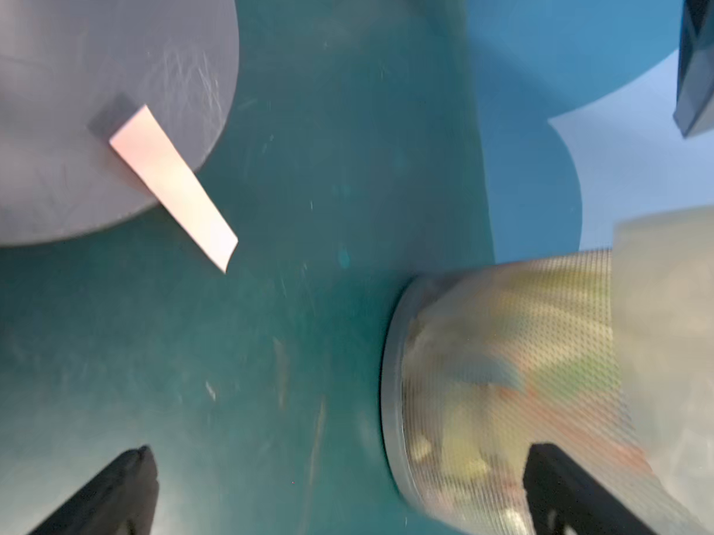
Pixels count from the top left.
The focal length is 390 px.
finger-to-pink sticky note near column 172, row 187 gap: 0.113 metres
